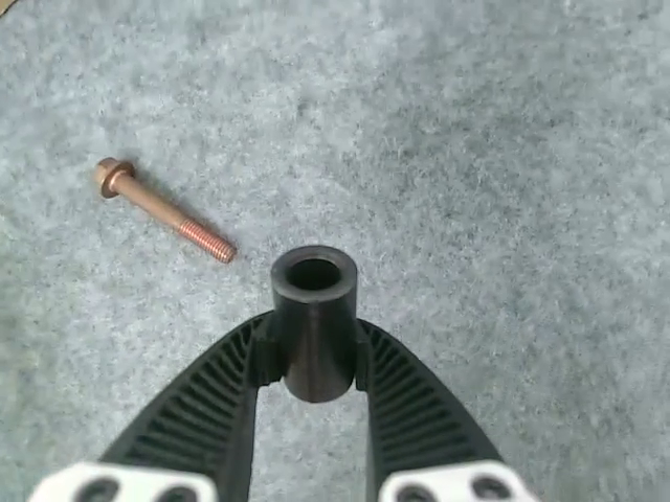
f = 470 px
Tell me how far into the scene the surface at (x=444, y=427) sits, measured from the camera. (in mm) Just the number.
88
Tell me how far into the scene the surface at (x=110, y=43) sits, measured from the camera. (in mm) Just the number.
236
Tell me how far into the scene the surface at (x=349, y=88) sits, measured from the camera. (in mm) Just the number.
216
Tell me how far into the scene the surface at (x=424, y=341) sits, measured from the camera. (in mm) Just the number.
209
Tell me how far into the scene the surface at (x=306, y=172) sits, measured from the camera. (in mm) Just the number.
219
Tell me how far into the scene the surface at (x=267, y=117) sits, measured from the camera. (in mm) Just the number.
222
